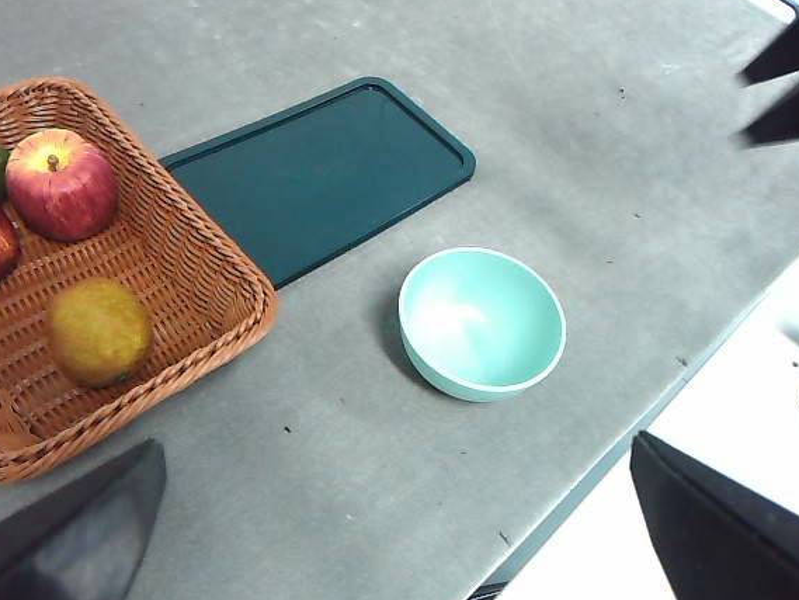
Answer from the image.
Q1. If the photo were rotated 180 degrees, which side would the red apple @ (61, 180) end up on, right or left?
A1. Right

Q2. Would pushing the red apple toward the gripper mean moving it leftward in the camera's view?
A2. No

